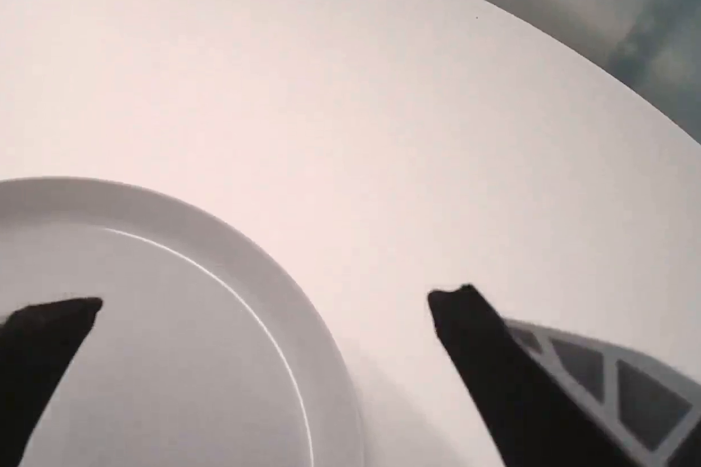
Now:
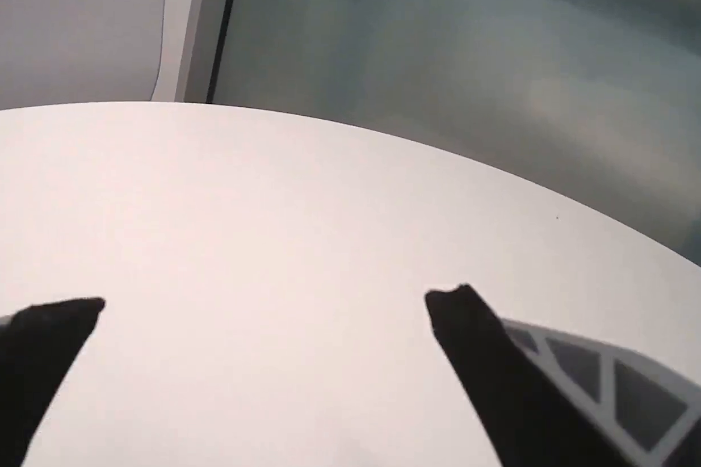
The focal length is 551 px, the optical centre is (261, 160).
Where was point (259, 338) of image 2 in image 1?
[157, 72]
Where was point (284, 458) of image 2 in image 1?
[164, 154]
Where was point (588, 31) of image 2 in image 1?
out of view
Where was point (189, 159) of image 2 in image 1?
out of view
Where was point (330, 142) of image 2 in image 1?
out of view
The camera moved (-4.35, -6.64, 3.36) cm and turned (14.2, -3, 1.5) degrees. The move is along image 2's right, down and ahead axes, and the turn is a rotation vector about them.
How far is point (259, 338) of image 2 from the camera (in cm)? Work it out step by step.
Match in image 1: (157, 72)
Lens distortion: small
Without the rotation = (157, 72) rotated by (-14.2, 3, -1.5) degrees = (187, 212)
Shift in y = 212 - 338 = -126 px
Pixels from centre = 212 - 160 = 52 px
Depth = (focal length · move down - pixels from centre · move ahead) / shift = (551 · (-6.64) - 52 · 3.36) / (-126) = (-3658.64 - 174.72) / (-126) = -3833.36 / (-126) = 30.4 cm
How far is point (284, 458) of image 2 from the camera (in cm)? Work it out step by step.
Match in image 1: (164, 154)
Lens distortion: too large to triangulate
Estimated depth ≈ 23.6 cm
